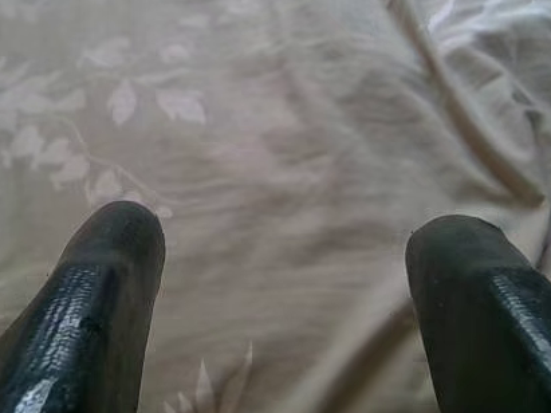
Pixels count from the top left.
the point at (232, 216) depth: 0.334m
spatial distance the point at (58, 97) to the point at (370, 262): 0.251m
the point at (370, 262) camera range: 0.319m
